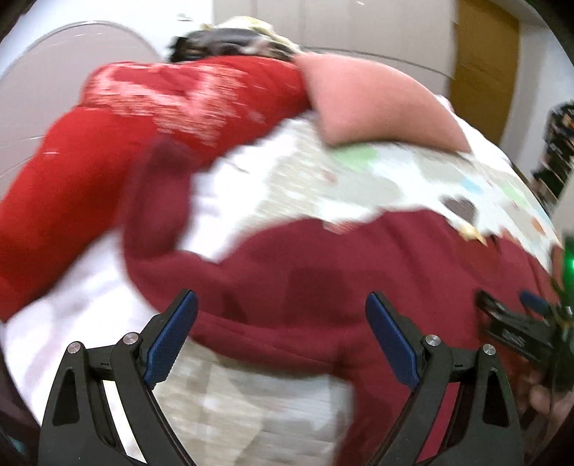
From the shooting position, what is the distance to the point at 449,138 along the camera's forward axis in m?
0.383

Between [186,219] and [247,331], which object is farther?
[186,219]

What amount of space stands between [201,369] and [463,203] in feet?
1.375

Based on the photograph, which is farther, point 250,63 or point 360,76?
point 250,63

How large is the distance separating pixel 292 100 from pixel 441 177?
372 millimetres

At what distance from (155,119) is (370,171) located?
1.094ft

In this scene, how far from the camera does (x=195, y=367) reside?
14.1 centimetres

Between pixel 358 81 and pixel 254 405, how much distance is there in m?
0.507

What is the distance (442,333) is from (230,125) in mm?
401

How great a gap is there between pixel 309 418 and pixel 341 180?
0.991ft

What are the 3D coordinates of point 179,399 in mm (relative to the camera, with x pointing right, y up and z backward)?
(-79, -124, -120)

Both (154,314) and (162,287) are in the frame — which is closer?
(162,287)

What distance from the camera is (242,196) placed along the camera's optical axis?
0.292 meters

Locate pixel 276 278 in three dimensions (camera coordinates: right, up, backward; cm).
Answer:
(-0.7, -3.2, -15.6)

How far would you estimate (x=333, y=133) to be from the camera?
0.354m

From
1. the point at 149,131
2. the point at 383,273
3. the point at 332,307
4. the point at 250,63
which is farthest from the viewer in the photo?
the point at 250,63

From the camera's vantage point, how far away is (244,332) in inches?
5.16

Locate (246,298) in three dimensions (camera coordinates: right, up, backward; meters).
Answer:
(-0.027, -0.043, -0.142)

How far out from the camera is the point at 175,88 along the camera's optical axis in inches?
11.25

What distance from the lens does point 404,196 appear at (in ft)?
0.993

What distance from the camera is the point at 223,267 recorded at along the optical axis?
0.154 m

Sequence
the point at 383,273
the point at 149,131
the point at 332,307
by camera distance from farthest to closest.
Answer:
the point at 149,131 → the point at 383,273 → the point at 332,307

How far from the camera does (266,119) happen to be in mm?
419
